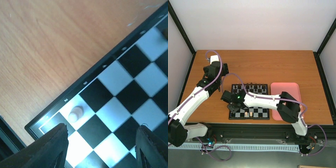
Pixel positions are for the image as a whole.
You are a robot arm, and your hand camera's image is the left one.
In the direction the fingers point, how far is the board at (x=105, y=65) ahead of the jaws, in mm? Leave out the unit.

93

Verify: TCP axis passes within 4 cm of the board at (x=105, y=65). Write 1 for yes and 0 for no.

1

